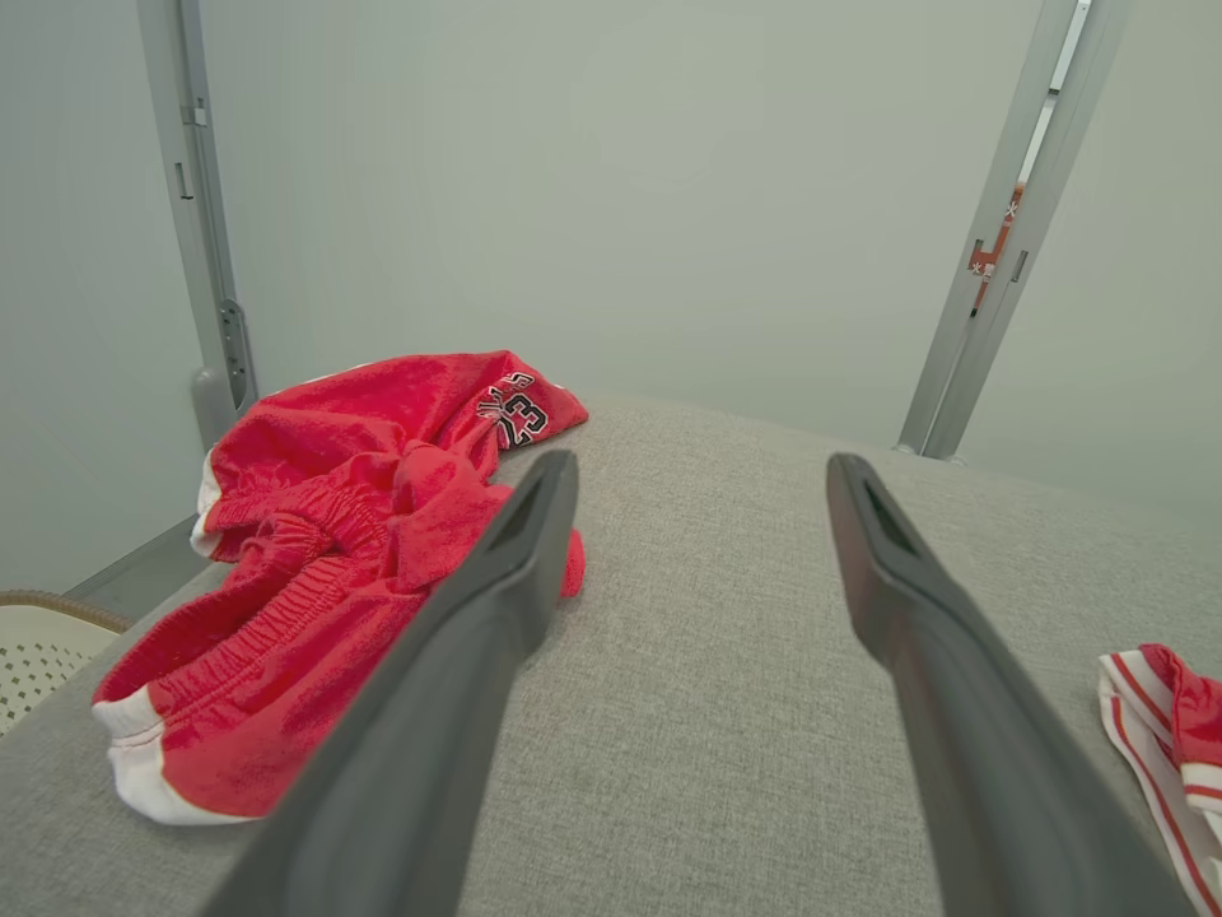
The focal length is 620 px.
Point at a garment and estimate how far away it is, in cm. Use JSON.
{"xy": [351, 504], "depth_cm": 26.7}
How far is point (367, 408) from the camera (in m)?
0.32
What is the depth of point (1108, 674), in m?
0.26
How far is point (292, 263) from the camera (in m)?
0.88
